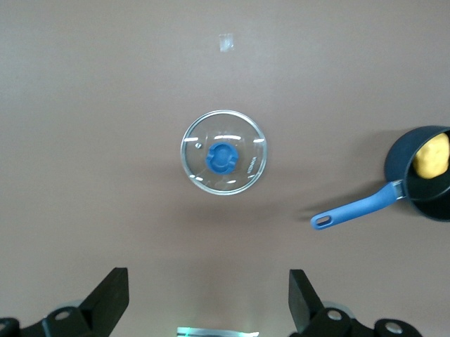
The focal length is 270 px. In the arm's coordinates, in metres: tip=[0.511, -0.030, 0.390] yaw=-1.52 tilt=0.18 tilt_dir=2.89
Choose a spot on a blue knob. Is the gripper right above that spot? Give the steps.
Blue knob: at (222, 157)
Going straight down, the gripper lands at: (231, 156)
Offset right in the image ≈ -0.016 m
Offset up in the image ≈ -0.002 m
Image right, in the arm's axes = (cos(yaw), sin(yaw)) = (cos(-1.52), sin(-1.52)) = (0.051, -0.999)
Image up, in the arm's axes = (-sin(yaw), cos(yaw)) = (0.999, 0.051)
Move = offset right × image right + offset up × image up = -0.016 × (0.051, -0.999) + (-0.002) × (0.999, 0.051) = (-0.003, 0.016) m
Target = tip + move = (0.511, -0.030) + (-0.003, 0.016) = (0.508, -0.014) m
Distance to move = √((-0.003)² + 0.016²) = 0.016 m
Lined up (within 0.02 m)? 0.016 < 0.02, so yes
